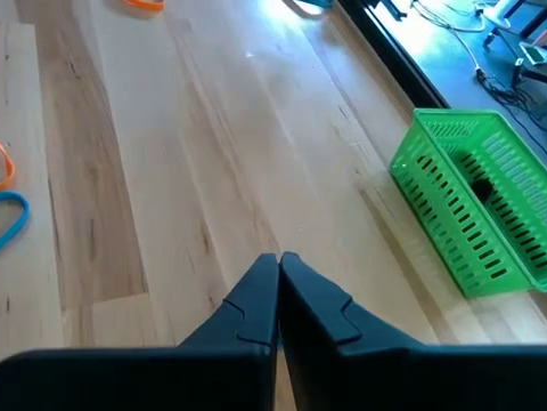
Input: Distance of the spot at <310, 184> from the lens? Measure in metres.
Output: 0.289 metres
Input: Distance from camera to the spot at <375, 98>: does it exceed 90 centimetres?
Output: no
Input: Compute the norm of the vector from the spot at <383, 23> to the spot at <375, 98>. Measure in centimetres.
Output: 13.3 centimetres
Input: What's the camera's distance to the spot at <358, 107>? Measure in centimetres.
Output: 37.3 centimetres
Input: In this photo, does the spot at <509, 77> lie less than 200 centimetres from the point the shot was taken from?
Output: no
